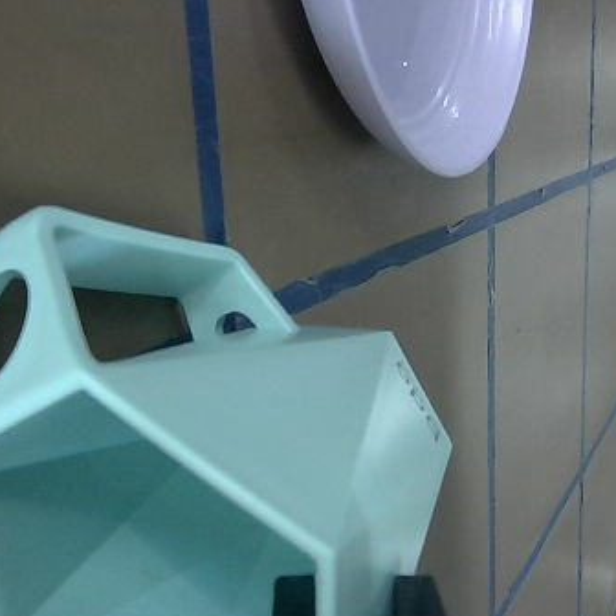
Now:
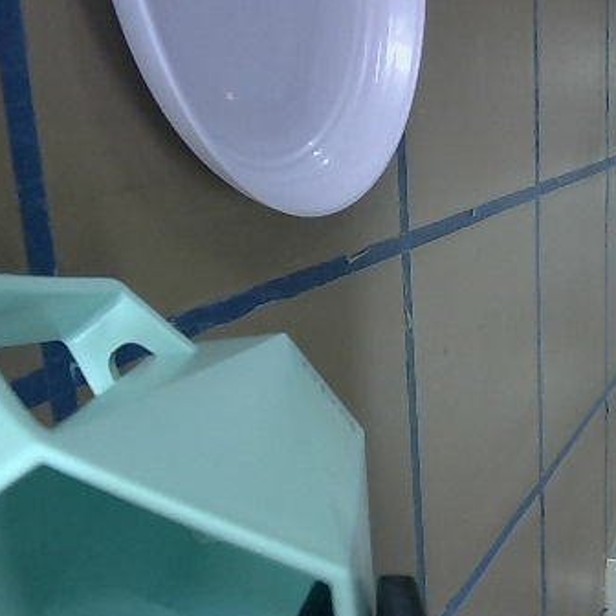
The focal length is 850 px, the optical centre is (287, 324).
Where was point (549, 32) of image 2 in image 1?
[603, 15]
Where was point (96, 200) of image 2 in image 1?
[258, 147]
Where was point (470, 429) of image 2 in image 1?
[532, 412]
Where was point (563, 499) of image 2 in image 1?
[596, 488]
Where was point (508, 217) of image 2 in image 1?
[567, 199]
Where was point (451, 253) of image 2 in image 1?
[525, 232]
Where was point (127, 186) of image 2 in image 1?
[283, 134]
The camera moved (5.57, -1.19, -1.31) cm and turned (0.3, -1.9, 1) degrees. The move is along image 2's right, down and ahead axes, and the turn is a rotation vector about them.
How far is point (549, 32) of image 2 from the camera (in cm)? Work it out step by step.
Same point in image 1: (603, 15)
Lens distortion: small
Without the rotation = (603, 15) rotated by (-0.3, 1.9, -1) degrees = (629, 10)
Parallax in x = 629 - 549 = 80 px
Pixels from centre = 629 - 287 = 342 px
Depth = (focal length * move right - pixels from centre * move ahead) / parallax = (850 * 5.57 - 342 * (-1.31)) / 80 = (4734.5 - (-448.02)) / 80 = 5182.52 / 80 = 64.8 cm
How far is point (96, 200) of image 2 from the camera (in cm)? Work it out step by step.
Same point in image 1: (258, 147)
Lens distortion: small
Without the rotation = (258, 147) rotated by (-0.3, 1.9, -1) degrees = (283, 152)
Parallax in x = 283 - 96 = 187 px
Pixels from centre = 283 - 287 = -4 px
Depth = (focal length * move right - pixels from centre * move ahead) / parallax = (850 * 5.57 - (-4) * (-1.31)) / 187 = (4734.5 - 5.24) / 187 = 4729.26 / 187 = 25.3 cm
